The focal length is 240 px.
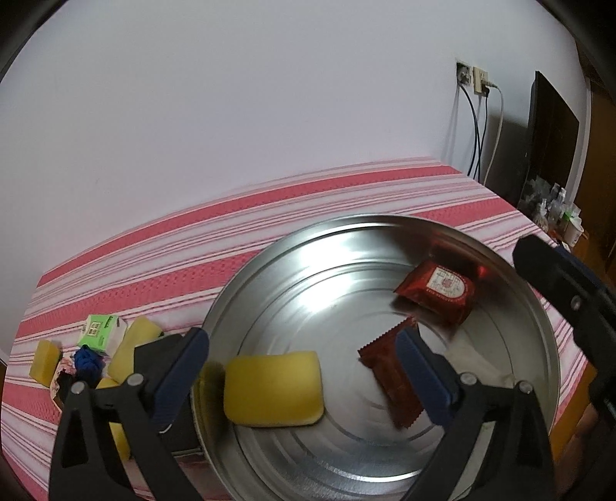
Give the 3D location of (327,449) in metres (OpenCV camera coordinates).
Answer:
(0.017, 0.121, 0.115)

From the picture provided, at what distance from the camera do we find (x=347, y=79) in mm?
343

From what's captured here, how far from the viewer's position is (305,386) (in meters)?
0.131

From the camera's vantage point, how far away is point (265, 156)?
40.1 cm

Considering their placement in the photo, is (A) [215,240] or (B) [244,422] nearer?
(B) [244,422]

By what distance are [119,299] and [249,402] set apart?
262mm

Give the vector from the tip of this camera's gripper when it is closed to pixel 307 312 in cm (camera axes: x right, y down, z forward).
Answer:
(0.5, 1.0, 6.7)

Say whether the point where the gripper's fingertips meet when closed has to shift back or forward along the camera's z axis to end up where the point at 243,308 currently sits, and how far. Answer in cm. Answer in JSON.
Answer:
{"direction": "forward", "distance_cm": 4.4}

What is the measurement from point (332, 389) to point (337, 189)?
0.333 m

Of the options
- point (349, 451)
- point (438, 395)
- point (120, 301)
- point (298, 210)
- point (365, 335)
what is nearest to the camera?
point (438, 395)

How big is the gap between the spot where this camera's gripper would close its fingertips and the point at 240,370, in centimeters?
5.3

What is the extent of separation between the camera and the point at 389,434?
0.384 ft

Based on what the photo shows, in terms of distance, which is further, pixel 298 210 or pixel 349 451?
pixel 298 210

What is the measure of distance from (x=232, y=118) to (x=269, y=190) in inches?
5.90

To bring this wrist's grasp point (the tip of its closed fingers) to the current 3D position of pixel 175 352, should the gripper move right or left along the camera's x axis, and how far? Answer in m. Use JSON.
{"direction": "left", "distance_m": 0.050}

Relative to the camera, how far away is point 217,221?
14.01 inches

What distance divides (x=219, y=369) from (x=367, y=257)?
165 millimetres

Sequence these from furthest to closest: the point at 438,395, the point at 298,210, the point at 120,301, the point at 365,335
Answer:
the point at 298,210, the point at 120,301, the point at 365,335, the point at 438,395

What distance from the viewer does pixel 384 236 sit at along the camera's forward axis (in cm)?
22.1

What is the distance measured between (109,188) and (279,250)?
1.261 feet

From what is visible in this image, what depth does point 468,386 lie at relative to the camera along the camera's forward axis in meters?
0.056

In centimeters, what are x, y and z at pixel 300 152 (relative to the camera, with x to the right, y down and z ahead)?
(-0.3, -20.7, 42.3)

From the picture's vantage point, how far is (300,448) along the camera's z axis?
11.6cm

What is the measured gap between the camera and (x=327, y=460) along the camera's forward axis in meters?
0.109

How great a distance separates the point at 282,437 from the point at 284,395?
0.035 meters

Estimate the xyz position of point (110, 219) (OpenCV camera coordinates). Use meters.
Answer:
(-0.387, -0.082, 0.357)
